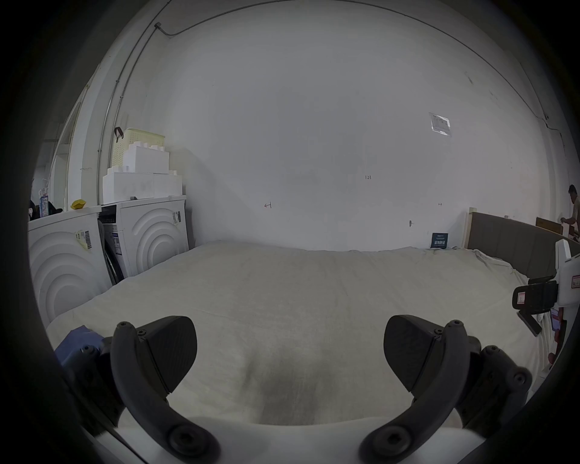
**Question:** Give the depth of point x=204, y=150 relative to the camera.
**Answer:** I'd say 1093 mm.

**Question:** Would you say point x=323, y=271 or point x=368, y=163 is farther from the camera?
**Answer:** Point x=368, y=163 is more distant.

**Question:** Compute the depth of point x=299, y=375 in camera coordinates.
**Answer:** Looks like 252 mm.

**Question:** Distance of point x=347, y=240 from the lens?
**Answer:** 1081 mm, roughly.

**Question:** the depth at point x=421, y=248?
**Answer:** Close to 1028 mm.

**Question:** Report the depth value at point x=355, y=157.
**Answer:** I'd say 979 mm.

